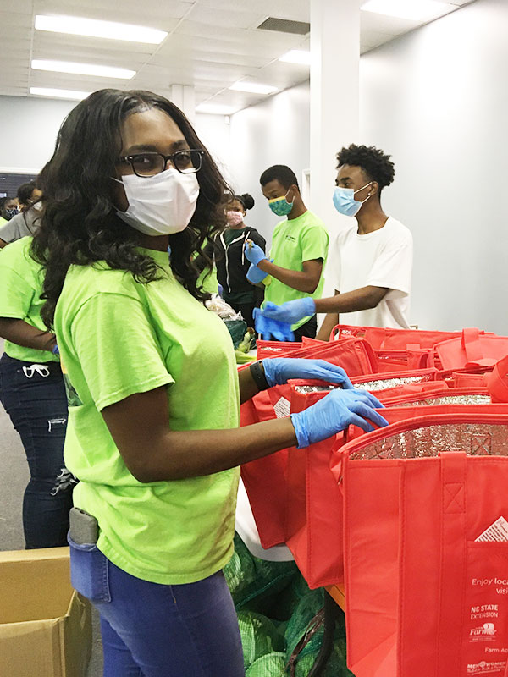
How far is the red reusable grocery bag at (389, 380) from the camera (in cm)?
135.2
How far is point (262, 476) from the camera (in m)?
1.302
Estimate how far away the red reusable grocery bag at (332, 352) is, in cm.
154.7
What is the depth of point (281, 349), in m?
1.789
